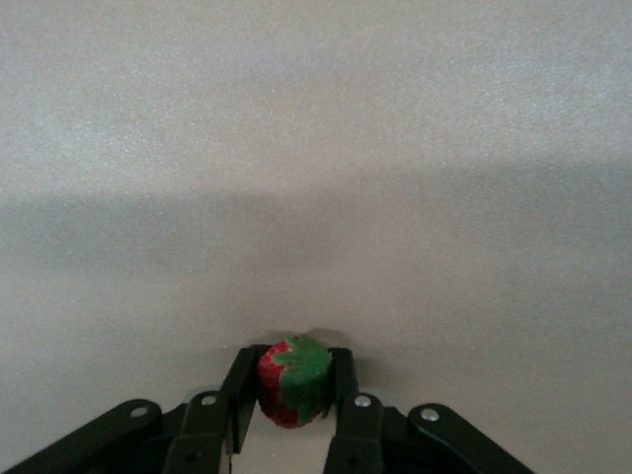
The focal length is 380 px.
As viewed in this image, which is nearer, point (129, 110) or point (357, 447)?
point (357, 447)

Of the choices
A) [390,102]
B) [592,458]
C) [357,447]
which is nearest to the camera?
[357,447]

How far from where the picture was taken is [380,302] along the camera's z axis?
0.483 feet

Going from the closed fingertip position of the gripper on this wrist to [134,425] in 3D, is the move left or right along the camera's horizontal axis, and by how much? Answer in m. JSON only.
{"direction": "left", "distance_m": 0.040}

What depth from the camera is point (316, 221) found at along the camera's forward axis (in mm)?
143

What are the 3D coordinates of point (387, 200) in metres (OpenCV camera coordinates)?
(0.025, -0.015, 0.139)

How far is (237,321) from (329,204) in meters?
0.06

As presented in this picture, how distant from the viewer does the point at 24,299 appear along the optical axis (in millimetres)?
158

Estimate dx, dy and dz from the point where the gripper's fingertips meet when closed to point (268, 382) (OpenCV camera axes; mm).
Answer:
(-8, -11, -25)

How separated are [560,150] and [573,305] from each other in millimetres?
58

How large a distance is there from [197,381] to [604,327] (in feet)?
0.53

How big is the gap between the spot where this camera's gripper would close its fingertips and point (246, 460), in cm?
4.0

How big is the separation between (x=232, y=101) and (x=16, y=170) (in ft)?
0.30

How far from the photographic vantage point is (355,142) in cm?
13.6

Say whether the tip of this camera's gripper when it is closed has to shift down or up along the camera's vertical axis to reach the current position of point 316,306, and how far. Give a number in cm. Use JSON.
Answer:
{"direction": "up", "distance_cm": 3.7}

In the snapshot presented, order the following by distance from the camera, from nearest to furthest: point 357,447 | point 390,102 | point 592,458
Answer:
point 357,447 < point 390,102 < point 592,458

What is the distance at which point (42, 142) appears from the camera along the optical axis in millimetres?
144

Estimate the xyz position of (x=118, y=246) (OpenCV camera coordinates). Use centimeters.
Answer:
(-8.0, 0.2, 15.1)

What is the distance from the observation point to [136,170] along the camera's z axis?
144mm

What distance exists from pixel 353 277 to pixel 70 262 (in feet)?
0.37

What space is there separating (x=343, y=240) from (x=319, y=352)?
0.04m

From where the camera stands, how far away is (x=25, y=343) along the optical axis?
16.3 cm

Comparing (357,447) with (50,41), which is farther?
(50,41)

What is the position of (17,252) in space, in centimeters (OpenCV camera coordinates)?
(-12.3, 0.4, 15.4)

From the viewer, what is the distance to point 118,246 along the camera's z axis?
0.15 metres

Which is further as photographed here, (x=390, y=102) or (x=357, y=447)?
(x=390, y=102)

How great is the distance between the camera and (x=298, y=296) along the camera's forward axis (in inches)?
5.88
